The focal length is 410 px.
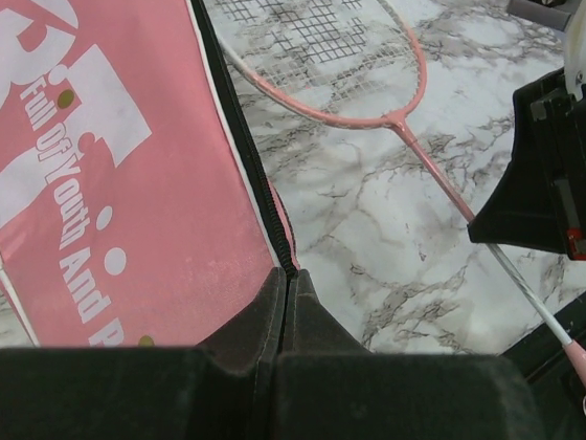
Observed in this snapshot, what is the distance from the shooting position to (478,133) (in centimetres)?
45.2

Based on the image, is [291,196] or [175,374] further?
[291,196]

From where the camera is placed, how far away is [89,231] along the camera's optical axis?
0.191m

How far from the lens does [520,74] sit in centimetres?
51.8

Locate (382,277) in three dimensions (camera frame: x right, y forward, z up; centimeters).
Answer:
(7.7, 34.9, -4.9)

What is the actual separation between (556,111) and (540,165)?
41 mm

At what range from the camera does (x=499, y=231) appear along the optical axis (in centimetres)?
27.5

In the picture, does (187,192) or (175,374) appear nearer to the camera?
(175,374)

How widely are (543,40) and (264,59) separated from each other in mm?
428

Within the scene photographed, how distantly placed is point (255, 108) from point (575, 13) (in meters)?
0.251

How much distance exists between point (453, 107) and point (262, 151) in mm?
238

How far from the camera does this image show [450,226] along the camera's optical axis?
1.283 ft

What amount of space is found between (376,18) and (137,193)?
402 millimetres

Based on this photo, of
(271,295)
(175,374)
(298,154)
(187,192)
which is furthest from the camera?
(298,154)

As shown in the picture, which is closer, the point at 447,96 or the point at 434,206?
the point at 434,206

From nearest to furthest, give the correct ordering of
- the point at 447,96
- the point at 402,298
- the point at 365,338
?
the point at 365,338
the point at 402,298
the point at 447,96

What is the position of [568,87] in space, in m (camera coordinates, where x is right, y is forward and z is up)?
(0.137, 0.198, 0.066)

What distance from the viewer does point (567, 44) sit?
195 mm

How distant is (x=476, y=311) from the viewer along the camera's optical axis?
0.363 metres

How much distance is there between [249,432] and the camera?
5.5 cm

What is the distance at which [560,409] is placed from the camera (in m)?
0.351

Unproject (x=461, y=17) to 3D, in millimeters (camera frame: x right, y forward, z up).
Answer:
(220, 527, 264)

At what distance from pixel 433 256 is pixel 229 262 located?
26.2cm
